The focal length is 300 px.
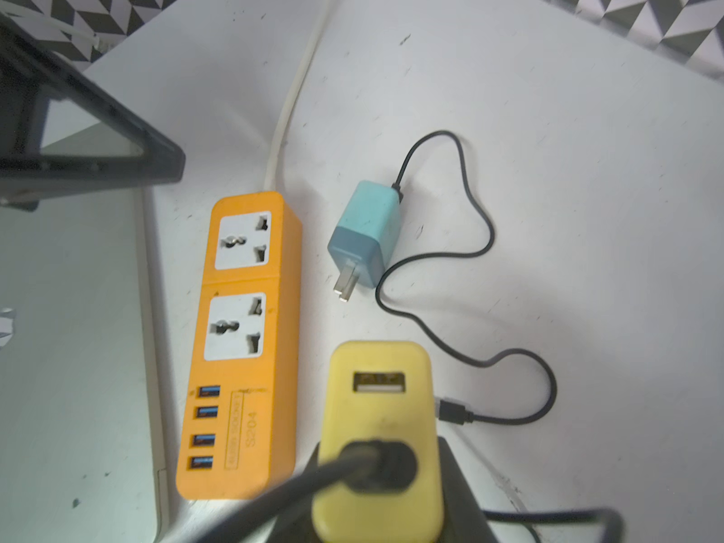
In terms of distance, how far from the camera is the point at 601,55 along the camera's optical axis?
0.239 metres

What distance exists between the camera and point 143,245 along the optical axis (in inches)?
8.86

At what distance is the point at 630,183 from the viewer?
0.196m

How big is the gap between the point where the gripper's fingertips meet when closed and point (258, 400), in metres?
0.081

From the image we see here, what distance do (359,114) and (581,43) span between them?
7.07 inches

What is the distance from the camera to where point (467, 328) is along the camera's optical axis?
18.1 centimetres

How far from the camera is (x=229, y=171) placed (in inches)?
9.56

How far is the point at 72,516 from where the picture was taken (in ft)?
0.534

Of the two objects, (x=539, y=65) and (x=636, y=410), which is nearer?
(x=636, y=410)

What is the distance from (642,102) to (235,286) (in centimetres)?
29.6

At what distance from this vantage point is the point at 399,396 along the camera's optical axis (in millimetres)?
68

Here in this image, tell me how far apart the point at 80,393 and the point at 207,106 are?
232 mm

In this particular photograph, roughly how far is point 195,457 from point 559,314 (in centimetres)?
20.6

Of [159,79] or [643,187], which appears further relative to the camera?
[159,79]

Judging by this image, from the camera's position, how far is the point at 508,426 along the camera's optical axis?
0.162m

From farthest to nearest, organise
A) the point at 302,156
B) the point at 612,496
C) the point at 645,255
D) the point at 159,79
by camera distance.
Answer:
the point at 159,79, the point at 302,156, the point at 645,255, the point at 612,496

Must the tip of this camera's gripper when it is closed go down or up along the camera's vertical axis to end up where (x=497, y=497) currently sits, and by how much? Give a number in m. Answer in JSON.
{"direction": "down", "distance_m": 0.052}

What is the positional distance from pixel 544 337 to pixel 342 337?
115 mm

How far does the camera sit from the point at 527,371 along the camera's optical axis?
0.560 ft

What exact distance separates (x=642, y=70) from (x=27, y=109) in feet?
1.212

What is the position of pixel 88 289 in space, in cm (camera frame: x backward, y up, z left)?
(-21.3, -1.2, 19.6)

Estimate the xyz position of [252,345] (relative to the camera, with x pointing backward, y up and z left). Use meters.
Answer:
(-0.163, -0.038, 0.060)

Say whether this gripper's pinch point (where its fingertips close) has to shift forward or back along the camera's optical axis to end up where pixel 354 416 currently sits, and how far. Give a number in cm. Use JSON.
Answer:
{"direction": "back", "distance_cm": 2.8}

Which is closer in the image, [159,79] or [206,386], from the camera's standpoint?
[206,386]

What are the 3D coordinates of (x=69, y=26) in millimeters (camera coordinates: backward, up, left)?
(-321, 238, 306)

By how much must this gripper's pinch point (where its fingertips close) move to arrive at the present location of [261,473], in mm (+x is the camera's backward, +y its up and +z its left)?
(-47, -36, 51)

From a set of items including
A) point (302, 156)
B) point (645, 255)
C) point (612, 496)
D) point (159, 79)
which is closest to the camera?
point (612, 496)
